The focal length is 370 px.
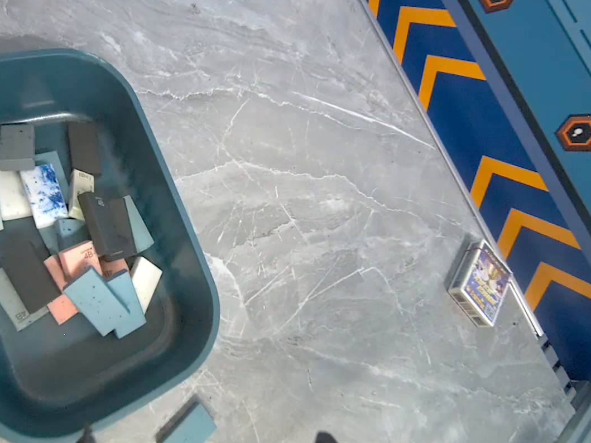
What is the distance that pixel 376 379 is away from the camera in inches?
16.39

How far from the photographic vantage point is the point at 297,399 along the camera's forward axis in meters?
0.357

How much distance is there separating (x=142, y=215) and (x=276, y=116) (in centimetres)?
20.1

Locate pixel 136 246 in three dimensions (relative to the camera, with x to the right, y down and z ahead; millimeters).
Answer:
(-131, 19, 288)

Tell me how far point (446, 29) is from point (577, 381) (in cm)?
52.6

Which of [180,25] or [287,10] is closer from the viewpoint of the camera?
[180,25]

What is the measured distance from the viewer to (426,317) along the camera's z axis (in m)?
0.484

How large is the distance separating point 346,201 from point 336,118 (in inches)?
4.07

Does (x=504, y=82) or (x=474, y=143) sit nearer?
(x=504, y=82)

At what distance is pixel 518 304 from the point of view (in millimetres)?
589

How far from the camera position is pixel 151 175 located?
0.286 m

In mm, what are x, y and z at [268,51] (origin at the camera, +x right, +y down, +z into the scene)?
(-38, -191, 466)

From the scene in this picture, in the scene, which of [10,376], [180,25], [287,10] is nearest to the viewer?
[10,376]

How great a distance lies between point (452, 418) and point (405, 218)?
0.219 meters

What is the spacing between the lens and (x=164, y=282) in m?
0.306

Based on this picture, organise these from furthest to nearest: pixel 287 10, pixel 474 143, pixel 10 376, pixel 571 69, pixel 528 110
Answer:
pixel 474 143
pixel 528 110
pixel 571 69
pixel 287 10
pixel 10 376

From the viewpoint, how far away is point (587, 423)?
1.930 feet

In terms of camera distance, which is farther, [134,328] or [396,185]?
[396,185]

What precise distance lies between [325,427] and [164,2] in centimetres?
44.6

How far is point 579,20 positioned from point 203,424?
59.1 centimetres

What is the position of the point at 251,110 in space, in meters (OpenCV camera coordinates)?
(-0.053, -0.116, 0.426)

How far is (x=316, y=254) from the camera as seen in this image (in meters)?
0.419

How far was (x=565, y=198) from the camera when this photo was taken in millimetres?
600
